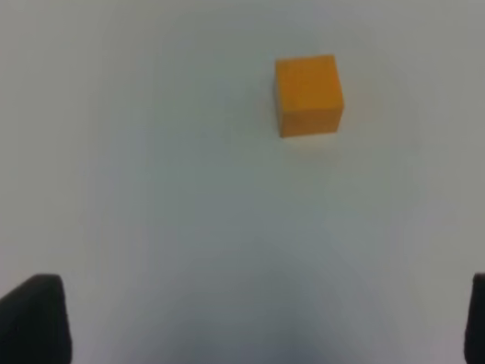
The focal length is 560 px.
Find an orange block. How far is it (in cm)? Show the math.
Position in the image: (310, 100)
Edge pixels: (306, 58), (313, 134)
Size in the image = sqrt((313 - 306)^2 + (134 - 58)^2) = 76 px
Physical size: about 5.3 cm
Depth = focal length * physical size / size in the image = 560 * 5.3 / 76 = 39.1 cm
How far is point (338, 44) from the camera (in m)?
0.438
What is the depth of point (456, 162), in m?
0.389
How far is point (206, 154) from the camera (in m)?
0.392
